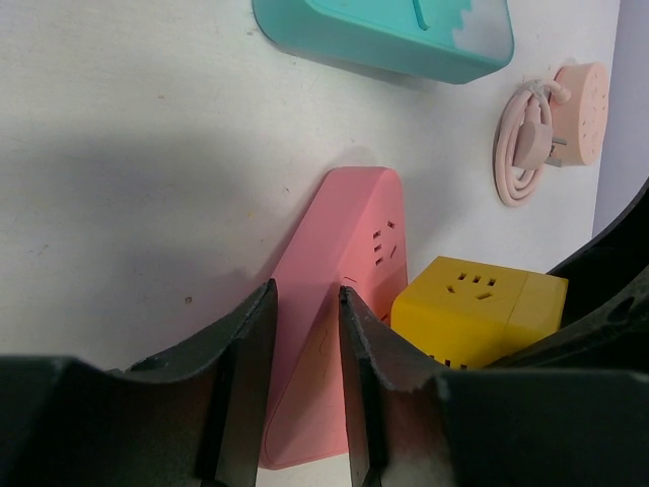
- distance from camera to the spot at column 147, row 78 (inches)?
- About 5.3 in from the camera.
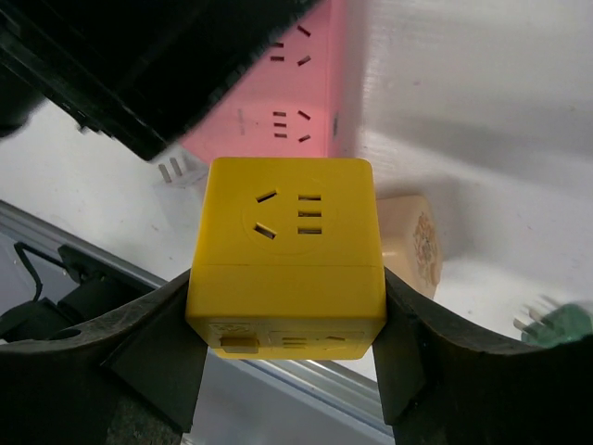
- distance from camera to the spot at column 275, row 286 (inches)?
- About 4.1 in from the camera.
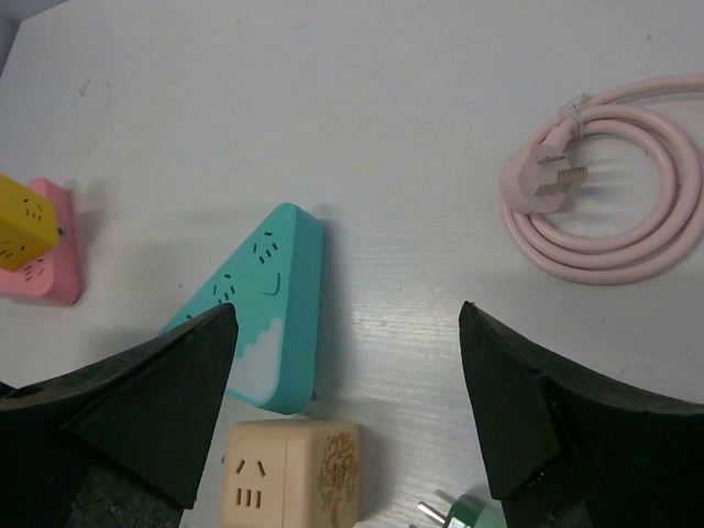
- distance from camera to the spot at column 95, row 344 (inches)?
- About 15.4 in from the camera.
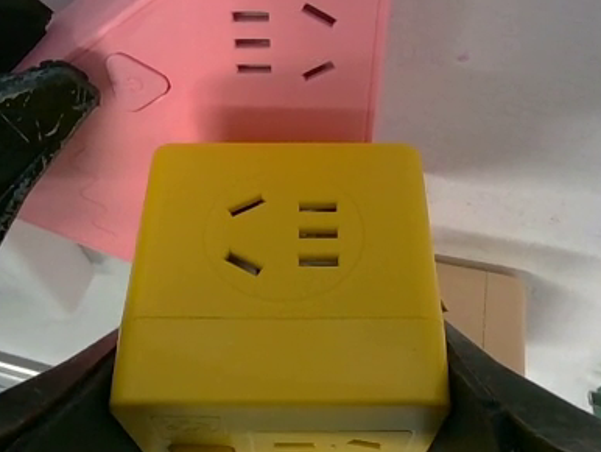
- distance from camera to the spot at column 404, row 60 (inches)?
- About 6.5 in from the camera.
